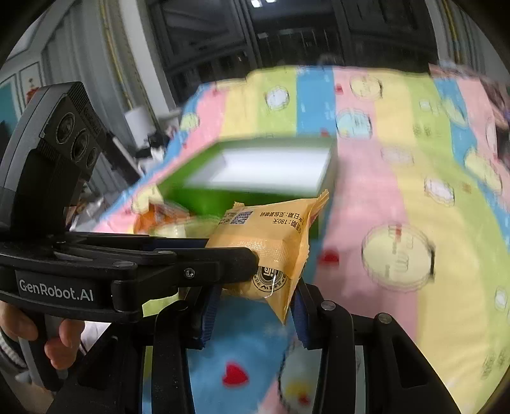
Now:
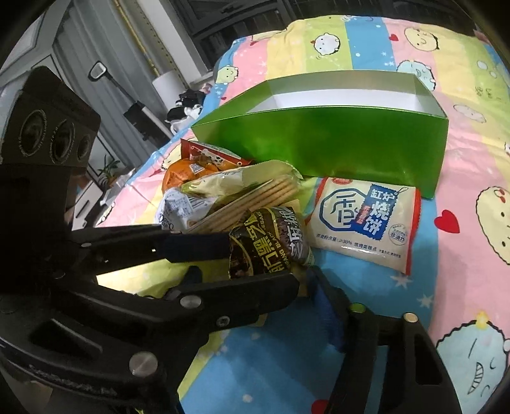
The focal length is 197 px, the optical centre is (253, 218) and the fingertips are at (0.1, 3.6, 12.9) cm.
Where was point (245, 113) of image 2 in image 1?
[196, 177]
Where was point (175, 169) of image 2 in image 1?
[144, 216]
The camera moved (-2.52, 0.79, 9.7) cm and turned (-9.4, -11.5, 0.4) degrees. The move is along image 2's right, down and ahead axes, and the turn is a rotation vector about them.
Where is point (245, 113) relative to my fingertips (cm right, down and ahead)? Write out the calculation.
Match in image 1: (196, 177)
Lens distortion: too large to triangulate
Depth by eye: about 28.5 cm
Right of the camera: about -1.2 cm
Down from the camera: about -16.9 cm
Offset = (right, down, depth) - fingertips = (-1.2, -16.9, 28.5) - (0.1, 3.6, 12.9) = (-1.3, -20.5, 15.6) cm
Between the fingers? no
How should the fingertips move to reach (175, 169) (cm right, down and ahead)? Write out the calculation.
Match in image 1: (144, 216)
Lens distortion: too large to triangulate
Depth by eye: about 22.1 cm
Right of the camera: about -9.4 cm
Down from the camera: about -5.9 cm
Offset = (right, down, depth) - fingertips = (-9.4, -5.9, 22.1) - (0.1, 3.6, 12.9) = (-9.5, -9.5, 9.2) cm
Between the fingers? no
